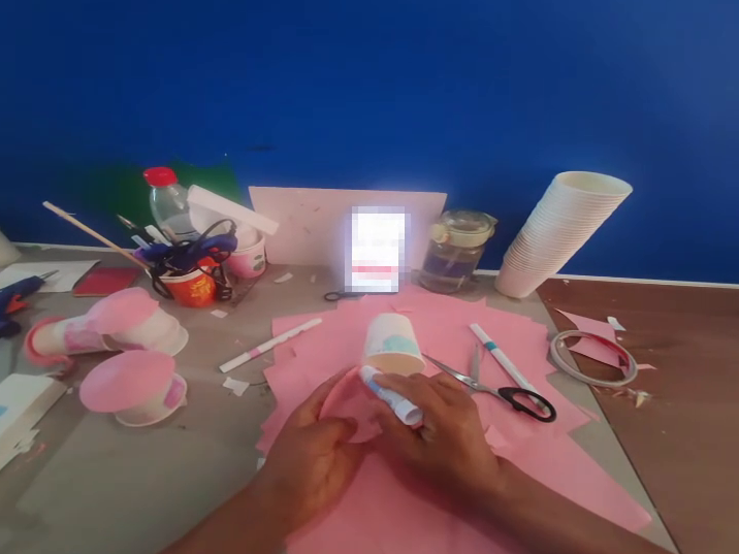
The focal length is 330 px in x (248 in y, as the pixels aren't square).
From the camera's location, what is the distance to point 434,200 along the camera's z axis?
1.368ft

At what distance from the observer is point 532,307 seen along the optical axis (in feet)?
1.631

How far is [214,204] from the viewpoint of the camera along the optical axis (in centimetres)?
38.9

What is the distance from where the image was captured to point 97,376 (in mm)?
299

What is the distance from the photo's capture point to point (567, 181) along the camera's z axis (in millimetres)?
354

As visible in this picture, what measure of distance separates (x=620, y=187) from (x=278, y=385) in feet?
1.488

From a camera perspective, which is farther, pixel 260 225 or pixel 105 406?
pixel 260 225

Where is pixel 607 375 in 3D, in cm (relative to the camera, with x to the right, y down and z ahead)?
(26.9, 14.7, 41.7)

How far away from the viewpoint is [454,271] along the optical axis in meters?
0.459

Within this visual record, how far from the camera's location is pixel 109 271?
50.2cm

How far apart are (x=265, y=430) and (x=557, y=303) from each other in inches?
17.11

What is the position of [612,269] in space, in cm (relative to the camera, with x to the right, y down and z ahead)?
(81.8, -3.9, 118.9)

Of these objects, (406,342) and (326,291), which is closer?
(406,342)

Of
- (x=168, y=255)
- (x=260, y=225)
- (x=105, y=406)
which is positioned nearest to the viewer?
(x=105, y=406)

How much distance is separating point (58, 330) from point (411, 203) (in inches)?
18.28

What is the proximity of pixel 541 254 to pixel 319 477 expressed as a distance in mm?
370

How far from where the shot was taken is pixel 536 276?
0.464 metres

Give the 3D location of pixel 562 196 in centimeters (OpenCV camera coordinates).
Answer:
(20.5, -11.5, 36.0)

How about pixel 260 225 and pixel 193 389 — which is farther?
pixel 260 225

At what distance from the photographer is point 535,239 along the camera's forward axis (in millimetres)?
407

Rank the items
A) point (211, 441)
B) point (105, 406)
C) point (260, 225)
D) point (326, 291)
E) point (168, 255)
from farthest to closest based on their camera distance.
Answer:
point (326, 291) > point (260, 225) > point (168, 255) > point (211, 441) > point (105, 406)

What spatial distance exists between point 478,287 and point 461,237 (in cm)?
16.5

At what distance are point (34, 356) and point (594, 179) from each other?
66.5 centimetres
